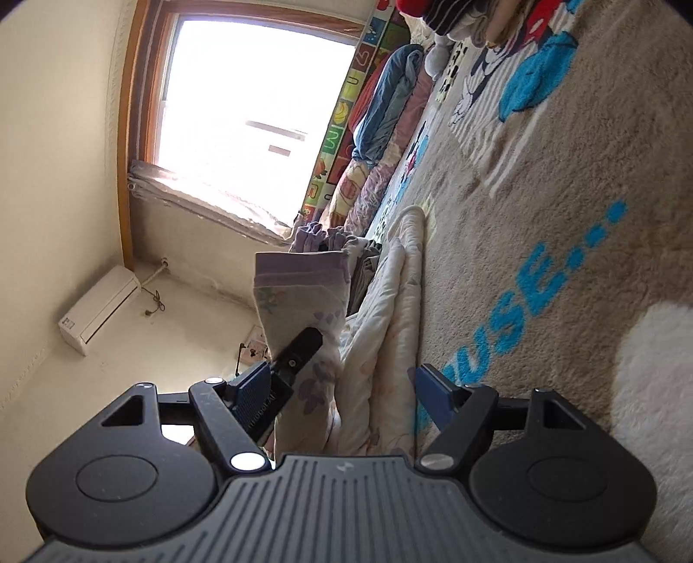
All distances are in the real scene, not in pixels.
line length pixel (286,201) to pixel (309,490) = 2116 millimeters
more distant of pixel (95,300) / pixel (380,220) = pixel (95,300)
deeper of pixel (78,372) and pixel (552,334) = pixel (78,372)
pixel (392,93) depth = 1108 millimeters
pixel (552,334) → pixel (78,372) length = 2621 millimeters
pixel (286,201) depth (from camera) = 2036 millimeters
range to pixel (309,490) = 49 millimeters
